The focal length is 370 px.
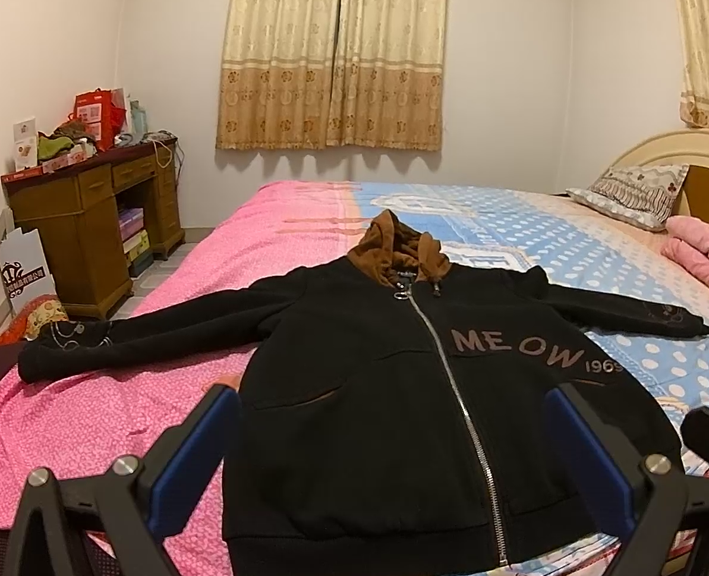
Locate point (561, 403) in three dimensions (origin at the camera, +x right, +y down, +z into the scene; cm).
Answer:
(6.0, 3.5, 9.0)

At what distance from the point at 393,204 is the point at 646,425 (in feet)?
3.361

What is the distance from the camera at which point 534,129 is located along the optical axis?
2.074 meters

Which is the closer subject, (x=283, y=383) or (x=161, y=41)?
(x=283, y=383)

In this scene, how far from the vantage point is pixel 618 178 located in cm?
138.1

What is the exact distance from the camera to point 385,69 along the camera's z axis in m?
1.937

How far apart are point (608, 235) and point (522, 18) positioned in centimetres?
179.7

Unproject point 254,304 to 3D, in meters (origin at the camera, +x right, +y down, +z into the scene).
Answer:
(-0.142, 0.023, 0.498)

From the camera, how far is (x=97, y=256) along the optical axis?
137.7 centimetres

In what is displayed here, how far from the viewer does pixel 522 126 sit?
6.809 ft

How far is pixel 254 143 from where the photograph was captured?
213.7 centimetres

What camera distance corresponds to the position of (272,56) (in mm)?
1892

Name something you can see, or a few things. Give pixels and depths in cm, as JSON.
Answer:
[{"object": "black zip-up hooded jacket", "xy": [388, 414], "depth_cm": 33.7}, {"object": "cluttered wooden desk", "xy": [97, 217], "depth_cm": 134.8}, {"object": "pillow", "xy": [631, 193], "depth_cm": 125.4}]

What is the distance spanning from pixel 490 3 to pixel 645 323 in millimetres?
2314

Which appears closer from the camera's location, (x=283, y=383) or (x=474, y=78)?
(x=283, y=383)

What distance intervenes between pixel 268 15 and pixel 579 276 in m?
2.265

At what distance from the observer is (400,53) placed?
1890 millimetres
